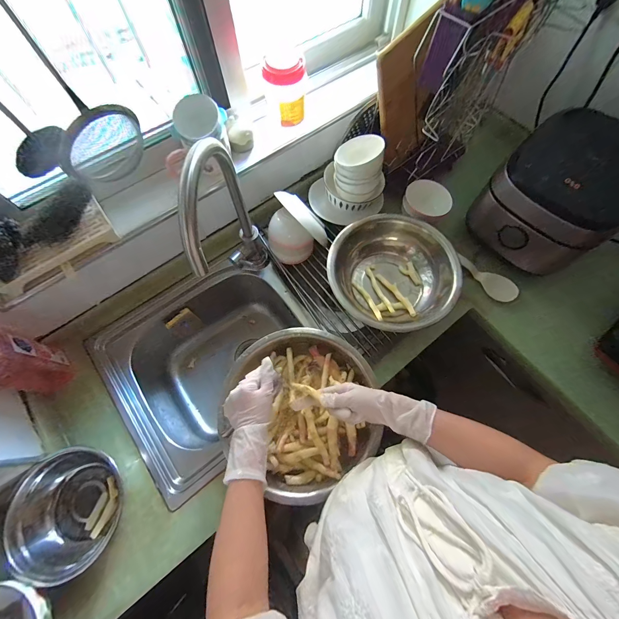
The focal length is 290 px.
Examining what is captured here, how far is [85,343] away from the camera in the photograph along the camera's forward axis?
2.195 ft

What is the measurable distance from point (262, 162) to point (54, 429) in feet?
2.388

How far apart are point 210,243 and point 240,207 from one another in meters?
0.161

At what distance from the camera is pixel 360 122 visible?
0.681 m

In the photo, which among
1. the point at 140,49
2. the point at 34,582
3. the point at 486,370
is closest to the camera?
the point at 34,582

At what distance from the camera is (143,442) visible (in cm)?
59.6

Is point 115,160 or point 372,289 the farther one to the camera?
point 372,289

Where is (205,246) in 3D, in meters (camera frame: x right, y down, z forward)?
(-0.253, -0.153, 0.699)

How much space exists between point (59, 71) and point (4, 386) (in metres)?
0.832

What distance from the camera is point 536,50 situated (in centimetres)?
70.8

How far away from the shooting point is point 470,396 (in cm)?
79.3

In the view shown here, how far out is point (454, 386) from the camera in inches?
32.01

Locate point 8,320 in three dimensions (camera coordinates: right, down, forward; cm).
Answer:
(-59.3, 2.1, 56.7)

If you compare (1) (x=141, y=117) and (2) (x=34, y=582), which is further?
(1) (x=141, y=117)

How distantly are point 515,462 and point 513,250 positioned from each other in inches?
18.84

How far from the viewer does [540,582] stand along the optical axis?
0.195 m

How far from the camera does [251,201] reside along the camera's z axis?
0.727 m

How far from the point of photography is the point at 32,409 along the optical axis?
1.907 ft

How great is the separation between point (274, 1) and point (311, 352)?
0.950 metres

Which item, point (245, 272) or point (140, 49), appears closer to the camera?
point (245, 272)

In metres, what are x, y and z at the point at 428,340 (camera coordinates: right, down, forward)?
(0.271, 0.071, 0.652)

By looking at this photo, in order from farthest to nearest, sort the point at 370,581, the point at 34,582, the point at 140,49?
the point at 140,49
the point at 34,582
the point at 370,581

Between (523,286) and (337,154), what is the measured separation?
54.1 centimetres
